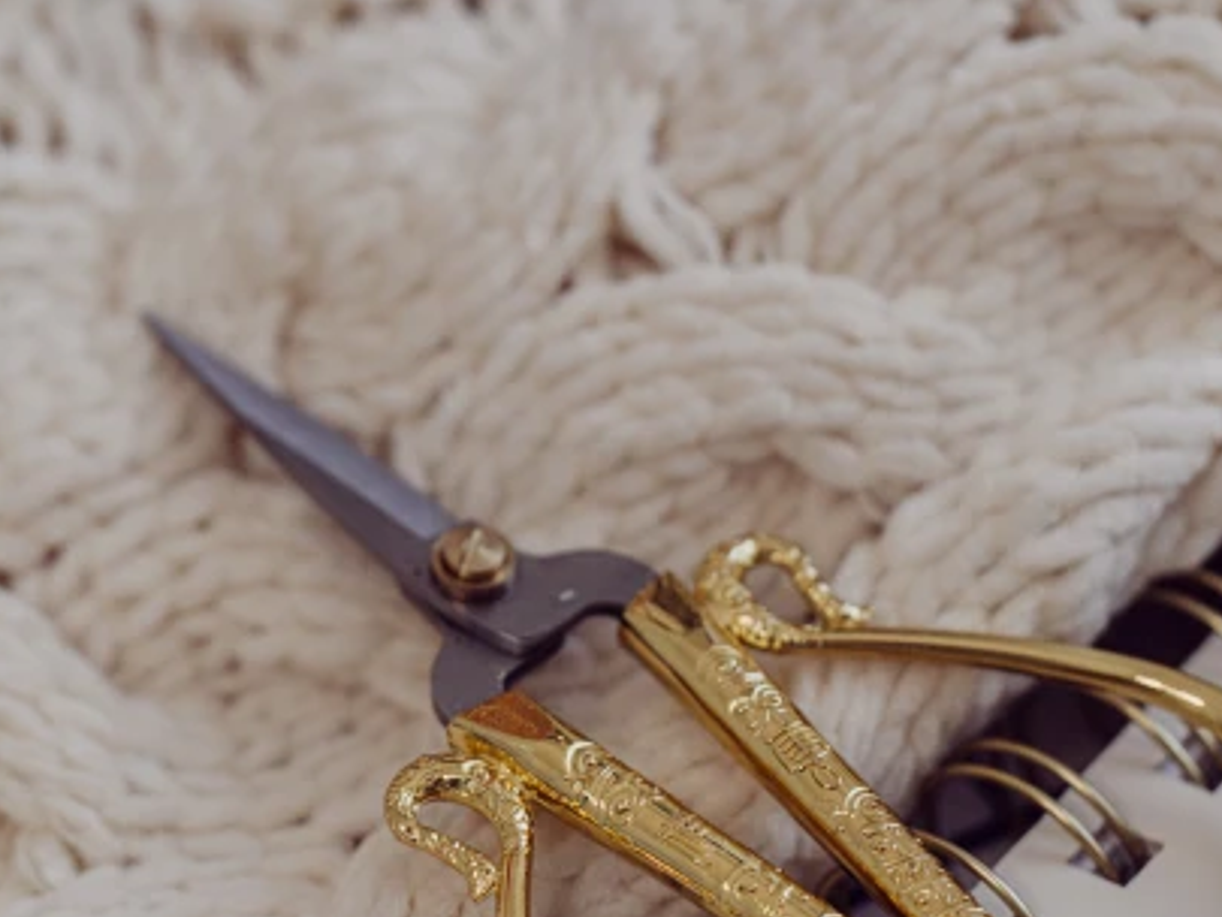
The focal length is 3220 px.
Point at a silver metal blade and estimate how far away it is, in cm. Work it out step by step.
Pixel: (411, 535)
Endpoints: (152, 330), (556, 644)
Apparent size = sqrt((556 - 152)**2 + (644 - 330)**2) = 512 px
Real size ~ 4.8 cm
Depth = focal length * real size / apparent size = 3220 * 4.8 / 512 = 30.2 cm
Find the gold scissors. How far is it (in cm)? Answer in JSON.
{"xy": [719, 870], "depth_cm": 28.0}
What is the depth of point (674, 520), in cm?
32.0
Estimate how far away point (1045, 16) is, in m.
0.323
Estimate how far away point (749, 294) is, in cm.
31.3
